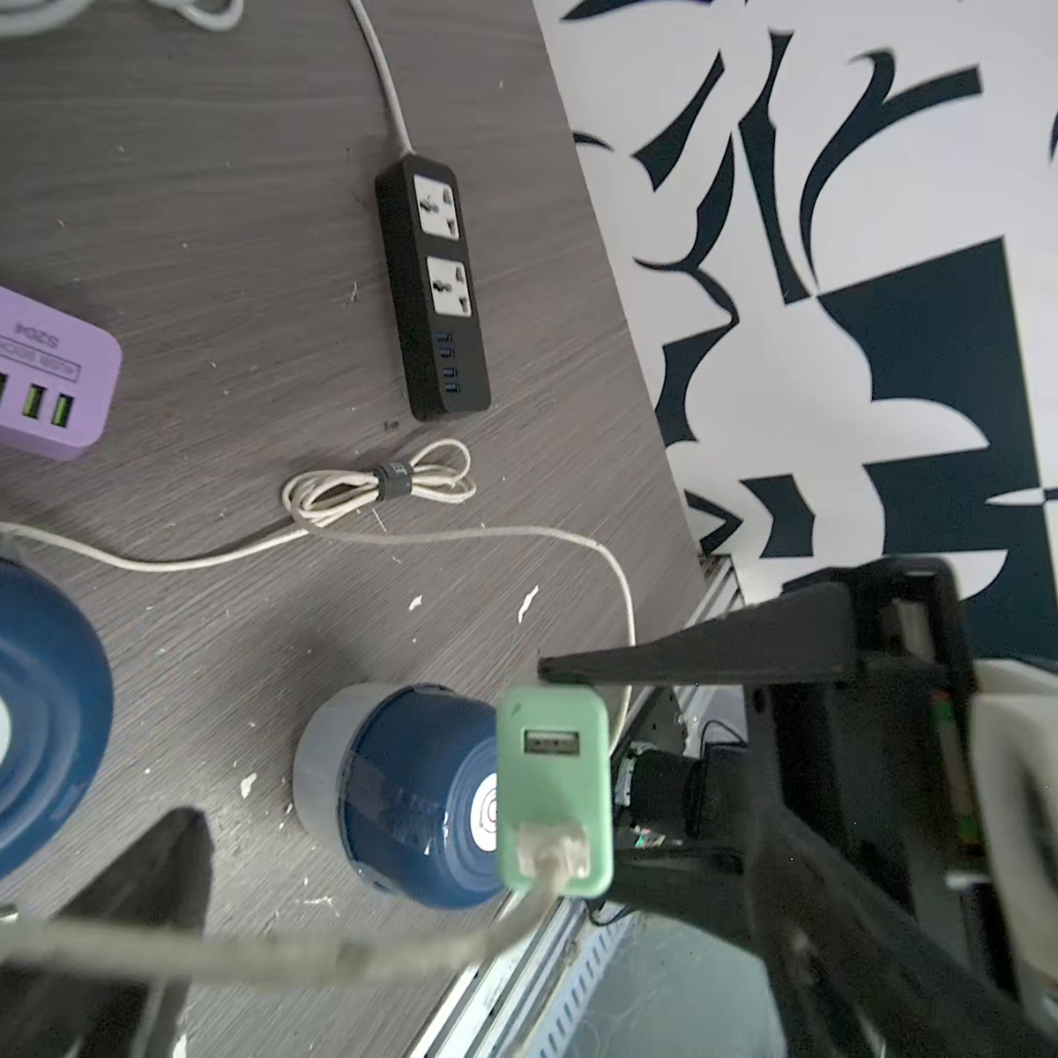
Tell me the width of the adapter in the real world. 2.4 cm
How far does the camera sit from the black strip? 38.4 cm
